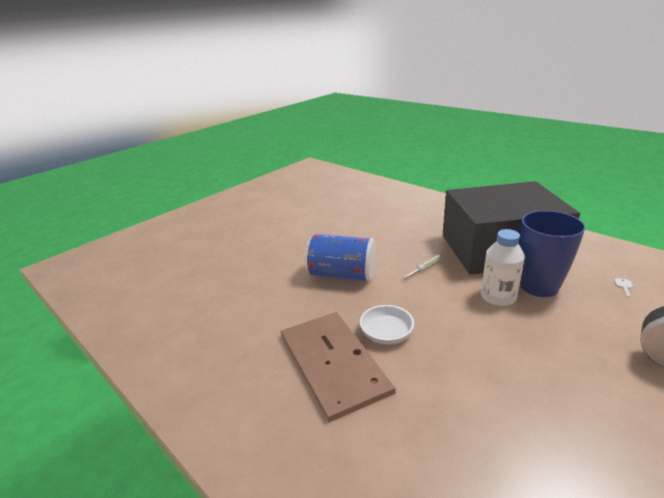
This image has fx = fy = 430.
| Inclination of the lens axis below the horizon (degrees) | 30 |
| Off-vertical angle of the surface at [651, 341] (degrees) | 0 |
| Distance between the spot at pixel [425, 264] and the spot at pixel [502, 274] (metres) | 0.150 |
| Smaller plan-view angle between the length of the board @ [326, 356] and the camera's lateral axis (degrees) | 65 |
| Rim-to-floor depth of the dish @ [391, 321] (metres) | 0.013 |
